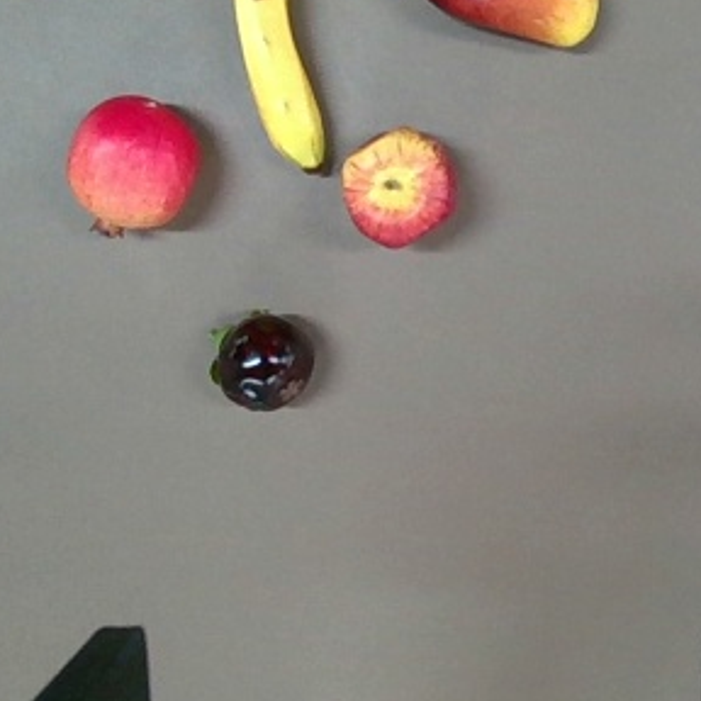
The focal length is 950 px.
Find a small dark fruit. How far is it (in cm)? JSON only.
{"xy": [261, 363], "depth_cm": 57.9}
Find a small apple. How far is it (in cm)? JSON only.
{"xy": [397, 186], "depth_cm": 54.4}
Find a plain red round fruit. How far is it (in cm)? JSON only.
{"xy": [135, 161], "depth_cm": 54.9}
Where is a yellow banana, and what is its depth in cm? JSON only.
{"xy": [276, 10], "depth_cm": 56.0}
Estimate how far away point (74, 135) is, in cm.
55.9
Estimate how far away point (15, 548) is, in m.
0.654
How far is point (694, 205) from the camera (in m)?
0.603
